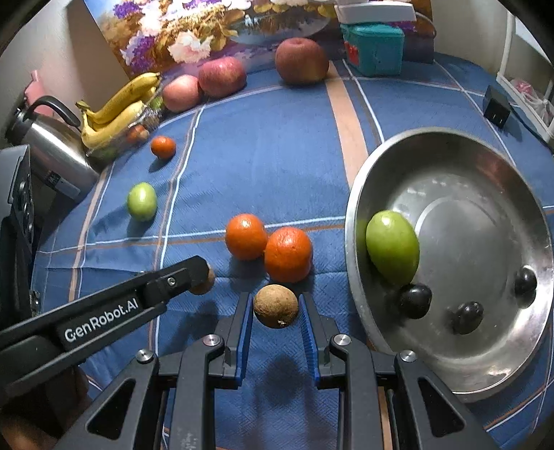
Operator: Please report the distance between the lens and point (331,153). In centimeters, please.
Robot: Roughly 20.7 cm from the viewpoint.
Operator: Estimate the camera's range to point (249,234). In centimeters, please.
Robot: 16.3 cm or so.
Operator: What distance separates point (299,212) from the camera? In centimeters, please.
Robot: 19.1 cm.
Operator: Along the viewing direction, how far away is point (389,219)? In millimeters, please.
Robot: About 136 mm from the camera.
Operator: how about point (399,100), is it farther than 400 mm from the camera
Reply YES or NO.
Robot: NO
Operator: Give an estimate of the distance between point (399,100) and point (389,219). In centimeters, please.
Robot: Around 19.9 cm.
